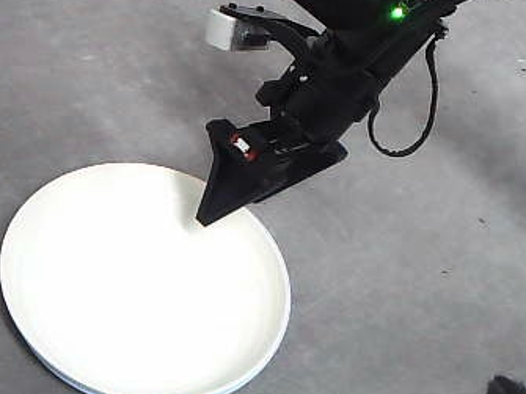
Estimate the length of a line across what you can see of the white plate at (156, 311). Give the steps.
Actual size: about 20.9 cm
Opposite edges: (19, 208), (264, 364)
Apparent size = sqrt((264 - 19)^2 + (364 - 208)^2) = 290 px
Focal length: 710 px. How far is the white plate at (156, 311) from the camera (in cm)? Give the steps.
Depth = focal length * actual size / apparent size = 710 * 20.9 / 290 = 51.2 cm
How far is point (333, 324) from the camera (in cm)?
53.8
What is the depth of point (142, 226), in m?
0.54
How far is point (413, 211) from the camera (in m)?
0.63
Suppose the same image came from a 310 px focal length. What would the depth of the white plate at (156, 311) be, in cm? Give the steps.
Depth = focal length * actual size / apparent size = 310 * 20.9 / 290 = 22.3 cm
